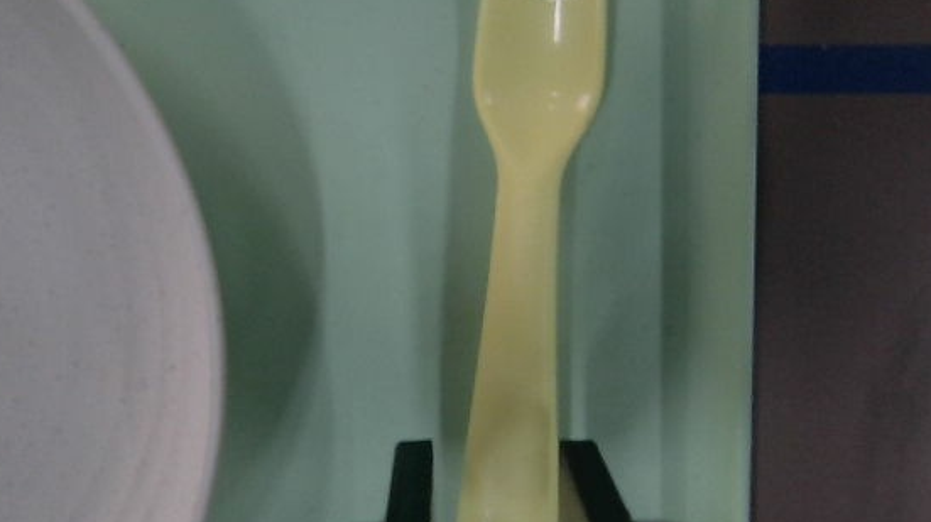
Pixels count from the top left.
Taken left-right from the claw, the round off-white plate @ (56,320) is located 0.09m left.
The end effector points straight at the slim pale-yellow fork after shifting 0.01m right and 0.09m up.
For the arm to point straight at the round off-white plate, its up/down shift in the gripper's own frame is 0.04m up.
